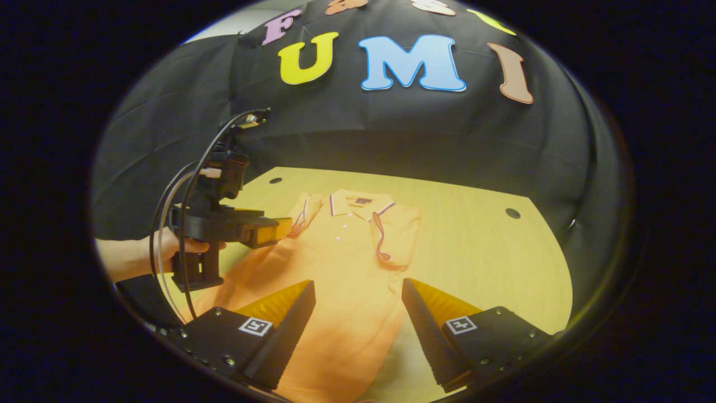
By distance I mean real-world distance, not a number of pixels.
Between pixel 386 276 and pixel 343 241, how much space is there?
0.124 m

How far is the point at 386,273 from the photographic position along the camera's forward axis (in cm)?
27.8

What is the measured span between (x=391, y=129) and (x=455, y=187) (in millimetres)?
311

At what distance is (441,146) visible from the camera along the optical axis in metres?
0.526

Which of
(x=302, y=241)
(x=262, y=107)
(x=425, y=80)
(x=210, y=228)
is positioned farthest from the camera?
(x=262, y=107)

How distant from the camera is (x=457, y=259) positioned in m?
0.287

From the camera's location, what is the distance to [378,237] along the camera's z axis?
0.332m

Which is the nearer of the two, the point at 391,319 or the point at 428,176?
the point at 391,319

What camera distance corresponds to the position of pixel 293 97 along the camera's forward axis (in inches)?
23.61

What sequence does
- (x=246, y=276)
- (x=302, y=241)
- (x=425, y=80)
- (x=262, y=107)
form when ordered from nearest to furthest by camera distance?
1. (x=246, y=276)
2. (x=302, y=241)
3. (x=425, y=80)
4. (x=262, y=107)

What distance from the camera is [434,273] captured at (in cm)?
27.0

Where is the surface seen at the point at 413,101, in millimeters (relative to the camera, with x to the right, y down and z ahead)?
(181, -393, 479)

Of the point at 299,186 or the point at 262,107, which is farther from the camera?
the point at 262,107

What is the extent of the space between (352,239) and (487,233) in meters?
0.314

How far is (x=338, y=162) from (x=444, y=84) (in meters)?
0.527

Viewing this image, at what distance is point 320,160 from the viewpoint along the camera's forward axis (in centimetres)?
71.9

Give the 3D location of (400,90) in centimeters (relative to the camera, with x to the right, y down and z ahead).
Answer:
(13.9, -44.2, 47.2)

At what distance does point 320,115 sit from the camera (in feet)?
2.012

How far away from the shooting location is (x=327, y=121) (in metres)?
0.620

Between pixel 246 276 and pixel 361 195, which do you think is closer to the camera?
pixel 246 276

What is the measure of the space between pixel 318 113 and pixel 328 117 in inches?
1.90

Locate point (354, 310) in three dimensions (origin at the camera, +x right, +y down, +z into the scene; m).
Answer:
(-0.006, 0.174, 0.223)

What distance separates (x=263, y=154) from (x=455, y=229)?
92.3 cm
